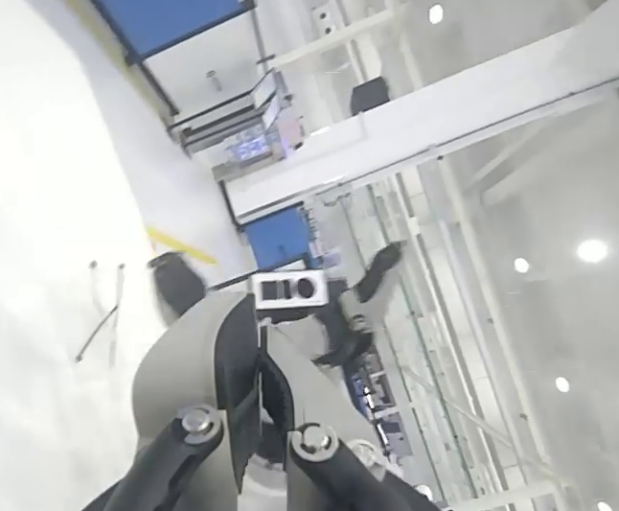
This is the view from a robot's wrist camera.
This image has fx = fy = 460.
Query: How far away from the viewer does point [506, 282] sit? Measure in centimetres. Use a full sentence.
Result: The camera sees point [506, 282] at a depth of 485.4 cm.
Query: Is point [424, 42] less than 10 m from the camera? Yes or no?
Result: Yes
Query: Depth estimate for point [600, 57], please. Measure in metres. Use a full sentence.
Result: Point [600, 57] sits 3.181 m from the camera.
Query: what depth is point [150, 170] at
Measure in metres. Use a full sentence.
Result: Point [150, 170] has a depth from the camera of 2.900 m.
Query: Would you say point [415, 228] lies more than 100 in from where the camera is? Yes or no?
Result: Yes
